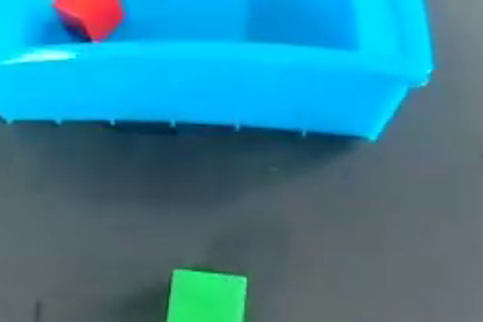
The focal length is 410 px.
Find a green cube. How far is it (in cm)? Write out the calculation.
Position in the image: (208, 307)
Edges: (169, 305), (244, 314)
Size in pixels = √((244 − 169)² + (314 − 305)²) = 76 px
Real size ≈ 3.0 cm
Distance = focal length × real size ÷ size in pixels = 410 × 3.0 ÷ 76 = 16.2 cm
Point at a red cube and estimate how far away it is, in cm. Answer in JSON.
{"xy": [90, 6], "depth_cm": 20.6}
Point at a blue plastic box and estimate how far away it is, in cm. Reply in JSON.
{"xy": [204, 80], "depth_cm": 16.9}
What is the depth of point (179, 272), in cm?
16.6
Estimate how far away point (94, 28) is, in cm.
21.6
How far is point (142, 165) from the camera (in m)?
0.210
